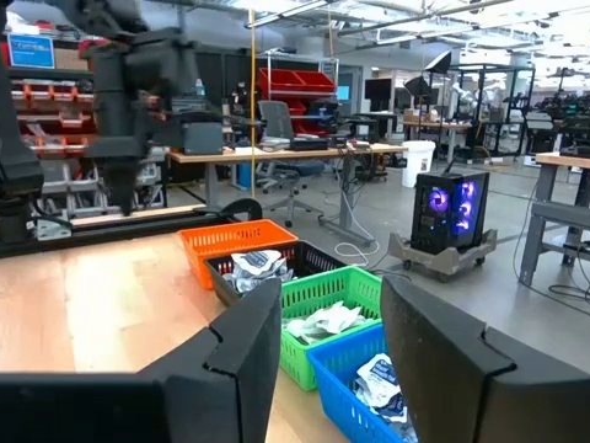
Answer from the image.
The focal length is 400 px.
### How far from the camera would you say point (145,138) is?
49.0 cm.

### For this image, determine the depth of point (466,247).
The camera is 243.2 cm from point (466,247).

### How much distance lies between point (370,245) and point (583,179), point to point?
Best guess: 136.5 cm.

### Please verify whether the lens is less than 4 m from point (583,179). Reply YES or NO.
YES.

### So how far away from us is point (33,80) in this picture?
Its depth is about 181.2 cm.

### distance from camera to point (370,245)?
I'd estimate 279.2 cm.

